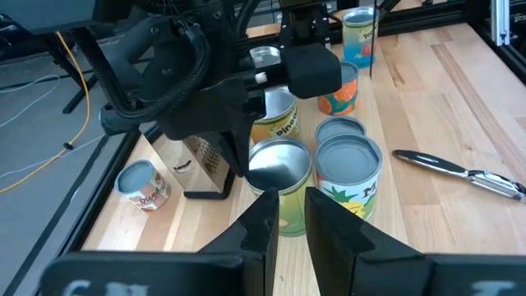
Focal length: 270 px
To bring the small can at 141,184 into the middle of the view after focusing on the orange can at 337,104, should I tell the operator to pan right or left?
left
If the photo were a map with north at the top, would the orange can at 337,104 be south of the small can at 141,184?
no
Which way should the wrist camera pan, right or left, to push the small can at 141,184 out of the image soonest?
right
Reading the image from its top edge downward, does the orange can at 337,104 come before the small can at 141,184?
yes
